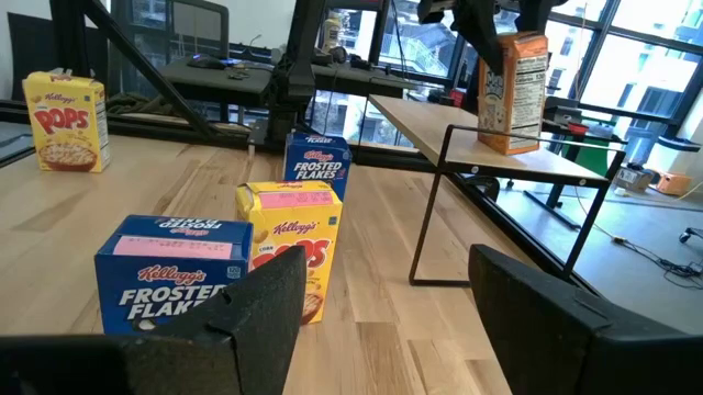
Would cropping away the left half of this picture keep the part of the orange box near <511, 92> in view?
yes
If the robot shifts sideways to the camera's right, does it go away from or toward the blue cereal box near <169, 259>?
away from
